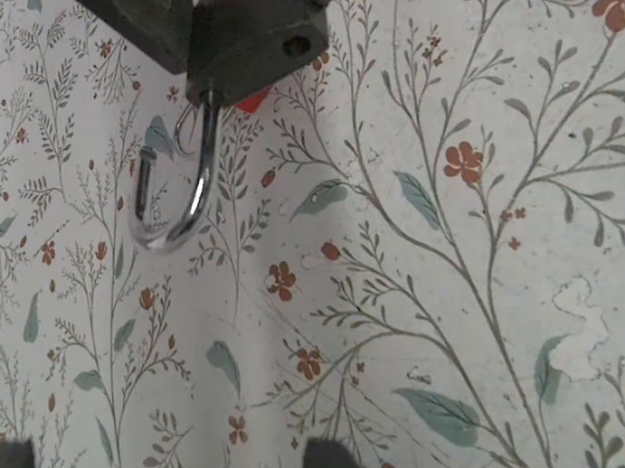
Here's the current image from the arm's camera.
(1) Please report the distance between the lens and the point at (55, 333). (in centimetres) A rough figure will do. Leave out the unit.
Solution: 39
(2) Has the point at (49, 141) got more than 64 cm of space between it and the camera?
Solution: No
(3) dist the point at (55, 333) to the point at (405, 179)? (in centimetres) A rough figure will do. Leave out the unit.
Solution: 26
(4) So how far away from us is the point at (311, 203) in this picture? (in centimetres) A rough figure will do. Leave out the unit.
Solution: 30
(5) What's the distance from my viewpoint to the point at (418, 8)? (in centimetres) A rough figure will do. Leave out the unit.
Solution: 28
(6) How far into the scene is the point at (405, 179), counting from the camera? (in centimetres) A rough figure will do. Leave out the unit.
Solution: 27
